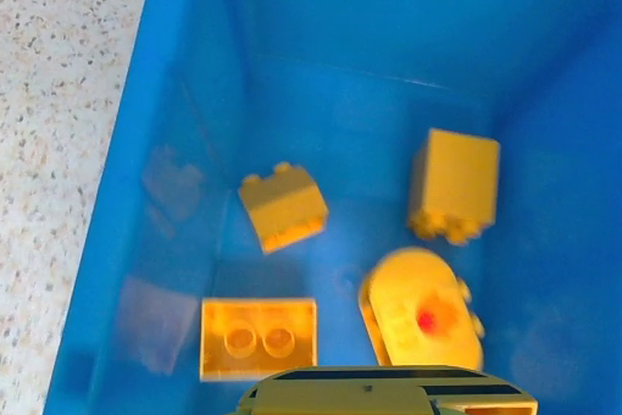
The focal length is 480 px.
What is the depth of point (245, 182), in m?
0.217
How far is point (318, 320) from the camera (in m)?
0.223
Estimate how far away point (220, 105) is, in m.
0.184
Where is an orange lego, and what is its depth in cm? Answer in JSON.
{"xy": [454, 166], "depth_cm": 21.1}
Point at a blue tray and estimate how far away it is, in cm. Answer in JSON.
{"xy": [327, 72], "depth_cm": 24.0}
